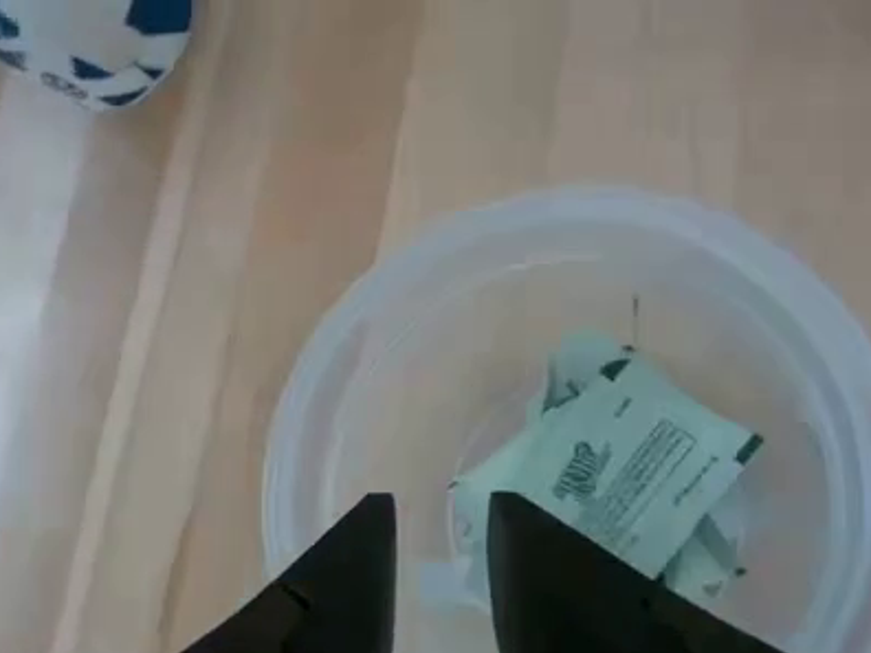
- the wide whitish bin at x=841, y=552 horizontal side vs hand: Right
